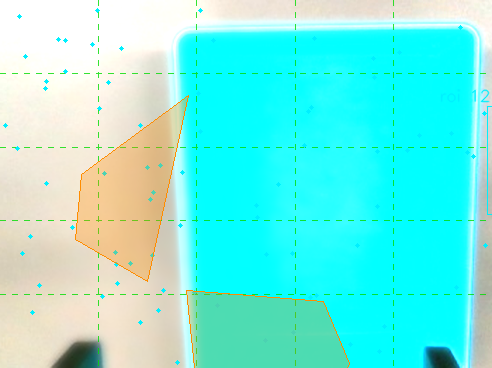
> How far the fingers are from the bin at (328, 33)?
30.9 cm
